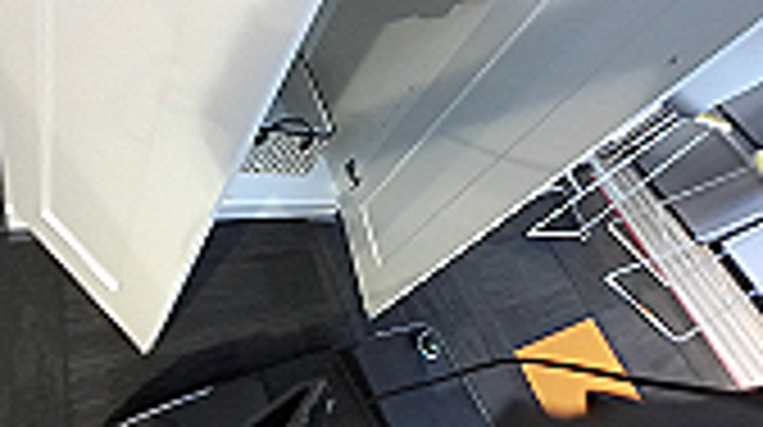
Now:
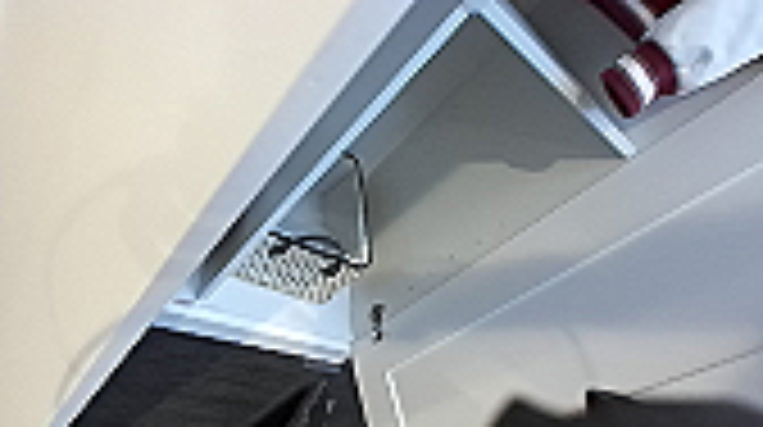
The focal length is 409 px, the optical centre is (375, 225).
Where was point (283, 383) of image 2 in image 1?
[297, 237]
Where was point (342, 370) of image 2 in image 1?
[337, 219]
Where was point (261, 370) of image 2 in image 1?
[277, 232]
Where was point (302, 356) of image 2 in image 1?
[304, 217]
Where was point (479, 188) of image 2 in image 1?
[402, 42]
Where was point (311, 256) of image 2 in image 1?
[287, 138]
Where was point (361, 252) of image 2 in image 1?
[324, 124]
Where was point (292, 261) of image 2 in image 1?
[274, 145]
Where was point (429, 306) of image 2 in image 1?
[388, 149]
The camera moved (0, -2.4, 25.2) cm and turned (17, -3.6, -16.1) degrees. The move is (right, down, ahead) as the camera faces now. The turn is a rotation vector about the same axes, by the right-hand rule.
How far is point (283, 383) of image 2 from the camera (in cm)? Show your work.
Same point in image 1: (297, 237)
Lens distortion: small
With the camera's turn undone = (297, 237) rotated by (-17, 3.6, 16.1) degrees = (302, 341)
Disparity in y = 341 - 383 = -42 px
Pixels from centre = 341 - 225 = 116 px
Depth = (focal length * move down - pixels from centre * move ahead) / disparity = (409 * (-2.4) - 116 * 25.2) / (-42) = (-981.6 - 2923.2) / (-42) = -3904.8 / (-42) = 93.0 cm
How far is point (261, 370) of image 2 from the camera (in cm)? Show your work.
Same point in image 1: (277, 232)
Lens distortion: small
With the camera's turn undone = (277, 232) rotated by (-17, 3.6, 16.1) degrees = (285, 330)
Disparity in y = 330 - 370 = -40 px
Pixels from centre = 330 - 225 = 105 px
Depth = (focal length * move down - pixels from centre * move ahead) / disparity = (409 * (-2.4) - 105 * 25.2) / (-40) = (-981.6 - 2646) / (-40) = -3627.6 / (-40) = 90.7 cm
